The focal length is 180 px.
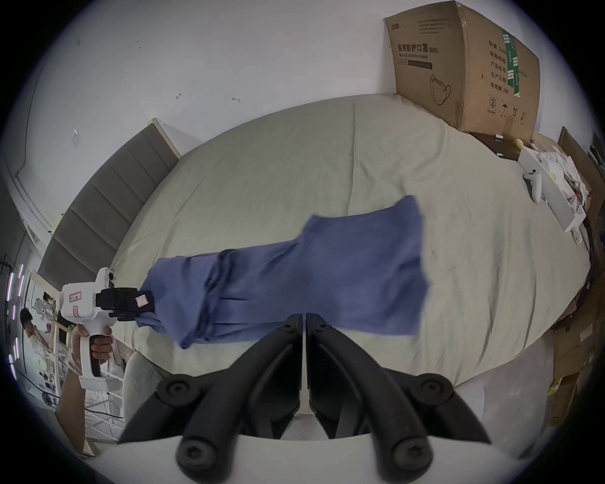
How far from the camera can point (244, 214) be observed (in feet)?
1.16

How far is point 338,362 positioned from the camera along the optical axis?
6.0cm

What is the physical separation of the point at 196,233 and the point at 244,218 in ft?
0.45

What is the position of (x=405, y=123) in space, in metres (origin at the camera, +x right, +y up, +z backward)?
(0.330, 0.379, -0.427)

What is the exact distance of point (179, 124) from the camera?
32.83 inches

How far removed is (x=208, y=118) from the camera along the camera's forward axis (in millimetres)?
844

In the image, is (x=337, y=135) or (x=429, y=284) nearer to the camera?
(x=429, y=284)

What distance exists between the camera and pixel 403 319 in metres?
0.17

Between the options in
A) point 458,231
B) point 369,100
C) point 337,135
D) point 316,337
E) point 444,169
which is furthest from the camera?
point 369,100

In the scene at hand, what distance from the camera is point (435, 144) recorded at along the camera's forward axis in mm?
333

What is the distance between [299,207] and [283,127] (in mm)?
497

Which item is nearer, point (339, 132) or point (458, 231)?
point (458, 231)

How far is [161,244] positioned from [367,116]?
0.78 meters

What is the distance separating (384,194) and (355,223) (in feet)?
0.30

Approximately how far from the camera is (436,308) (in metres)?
0.17

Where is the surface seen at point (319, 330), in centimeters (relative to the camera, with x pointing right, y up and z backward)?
(0.8, -4.5, -8.4)

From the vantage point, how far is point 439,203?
0.24 m
